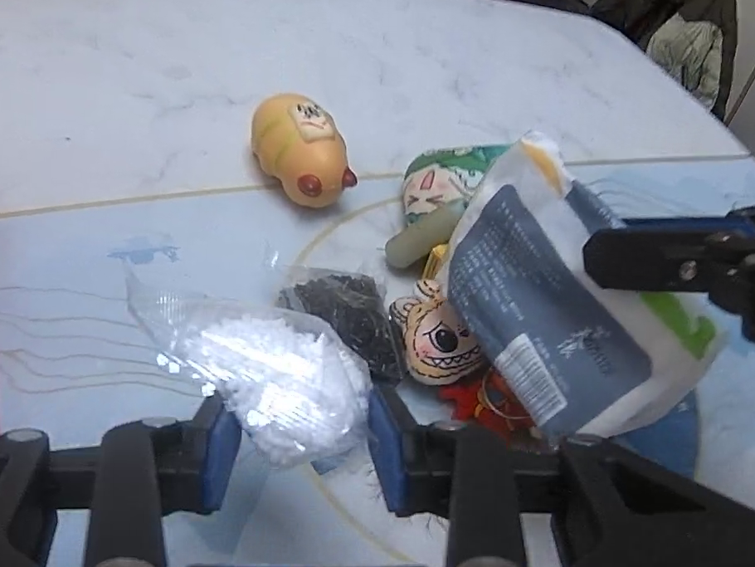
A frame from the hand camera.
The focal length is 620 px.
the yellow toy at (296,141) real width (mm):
47
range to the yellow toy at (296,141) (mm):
327
